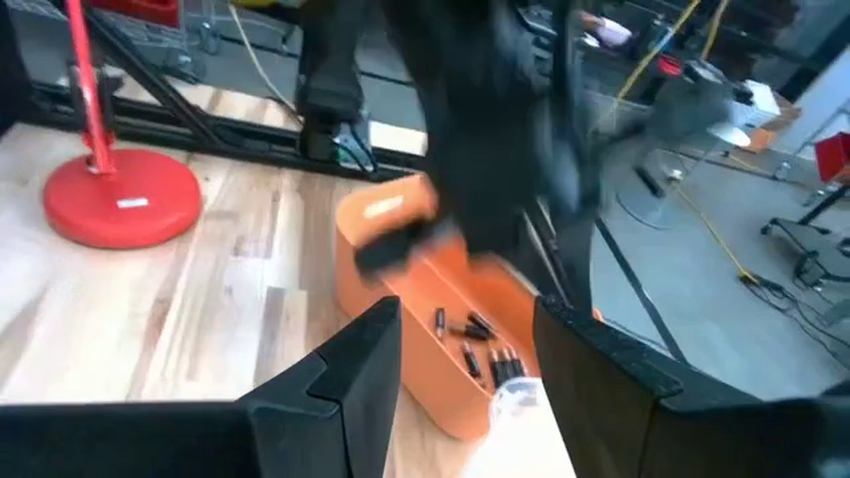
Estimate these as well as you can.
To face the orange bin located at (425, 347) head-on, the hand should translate 2 centimeters to the left and 16 centimeters down.
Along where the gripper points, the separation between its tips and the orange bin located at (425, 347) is 22 centimeters.
